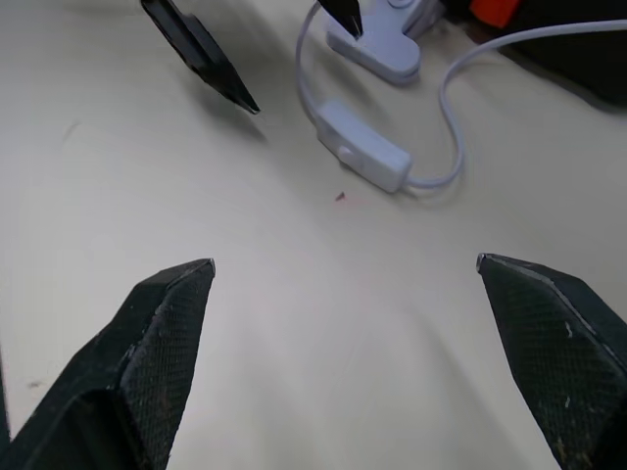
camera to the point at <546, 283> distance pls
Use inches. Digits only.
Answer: 3.0
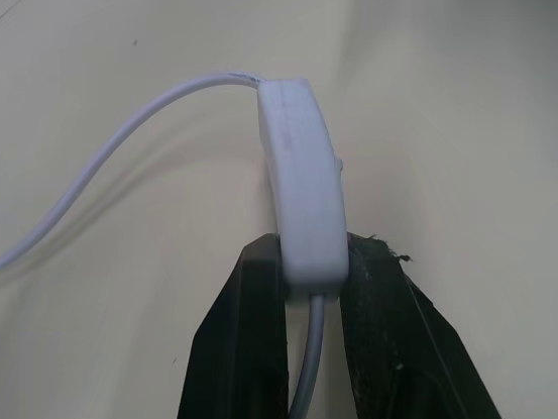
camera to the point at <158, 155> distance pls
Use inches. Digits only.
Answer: 6.1
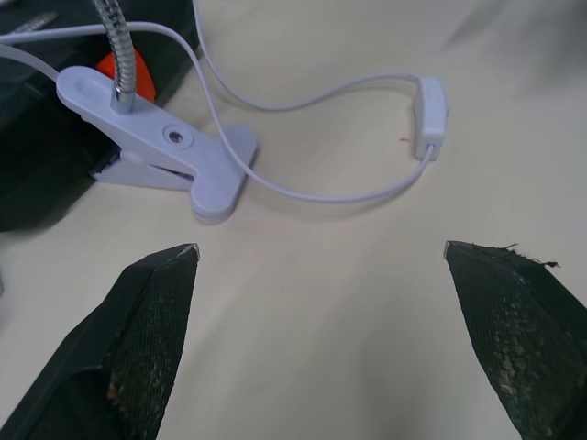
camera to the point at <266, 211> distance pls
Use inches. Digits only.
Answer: 8.7
